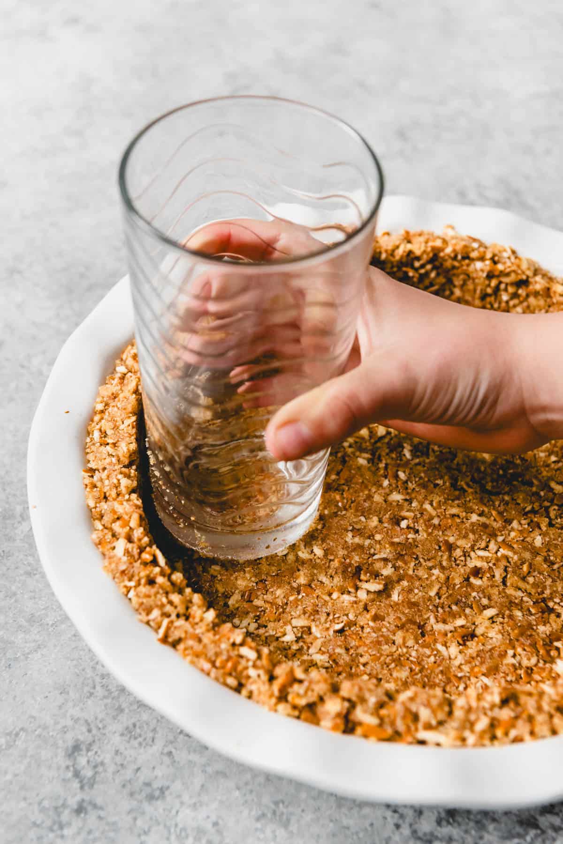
Tip to tip, the glass rim near (255, 263) measures about 2.9 in.
